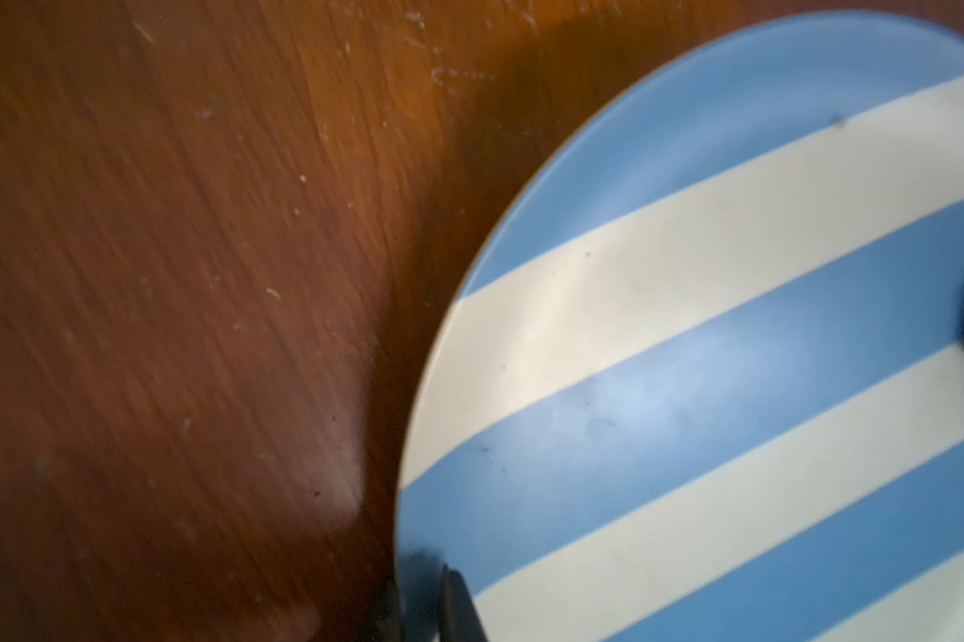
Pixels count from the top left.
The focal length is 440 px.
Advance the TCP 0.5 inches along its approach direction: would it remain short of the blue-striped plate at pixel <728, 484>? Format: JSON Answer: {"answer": true}
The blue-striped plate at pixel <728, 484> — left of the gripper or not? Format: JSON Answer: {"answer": false}
